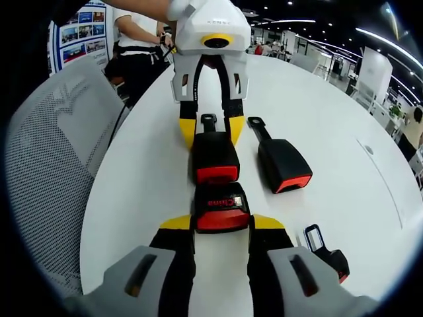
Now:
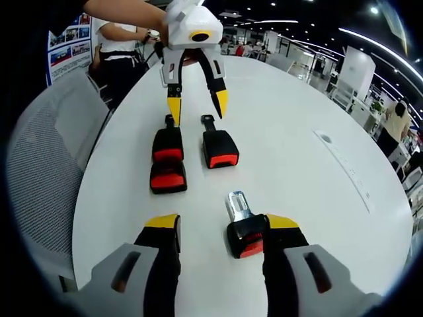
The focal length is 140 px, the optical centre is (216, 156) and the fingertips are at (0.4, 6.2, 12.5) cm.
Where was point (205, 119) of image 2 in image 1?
[254, 122]
